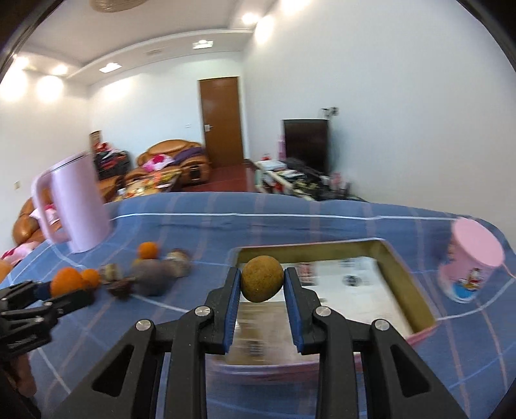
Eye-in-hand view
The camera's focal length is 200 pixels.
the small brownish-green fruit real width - 2.5 cm.
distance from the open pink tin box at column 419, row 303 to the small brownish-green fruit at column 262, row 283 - 17.1 cm.
